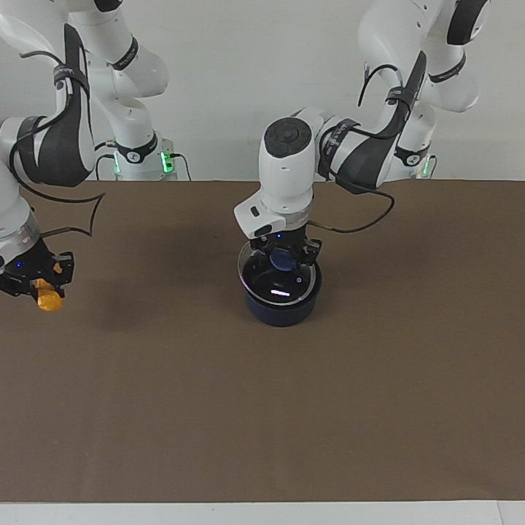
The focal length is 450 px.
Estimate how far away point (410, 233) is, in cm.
113.6
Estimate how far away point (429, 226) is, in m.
1.142
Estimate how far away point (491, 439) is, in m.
0.841
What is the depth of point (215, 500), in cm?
77.9
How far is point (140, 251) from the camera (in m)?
1.098
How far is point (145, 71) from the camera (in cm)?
109.0
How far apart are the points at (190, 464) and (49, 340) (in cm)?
40.5
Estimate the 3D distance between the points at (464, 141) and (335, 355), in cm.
142.8
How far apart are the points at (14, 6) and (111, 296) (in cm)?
57.7
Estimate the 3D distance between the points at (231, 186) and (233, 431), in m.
0.655
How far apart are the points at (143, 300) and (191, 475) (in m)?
0.392
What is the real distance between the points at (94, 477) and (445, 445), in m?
0.643
